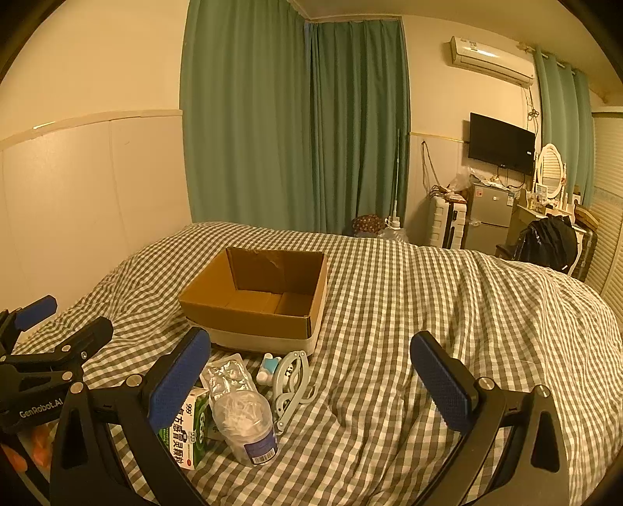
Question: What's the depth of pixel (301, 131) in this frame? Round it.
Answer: Close to 187 cm.

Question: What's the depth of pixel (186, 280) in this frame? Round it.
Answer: Close to 55 cm.

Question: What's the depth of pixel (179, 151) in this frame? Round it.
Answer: Close to 75 cm.

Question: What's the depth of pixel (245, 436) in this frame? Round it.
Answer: Close to 18 cm.

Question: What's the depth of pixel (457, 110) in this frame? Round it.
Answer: Close to 152 cm.

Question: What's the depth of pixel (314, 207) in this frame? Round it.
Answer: Close to 238 cm.

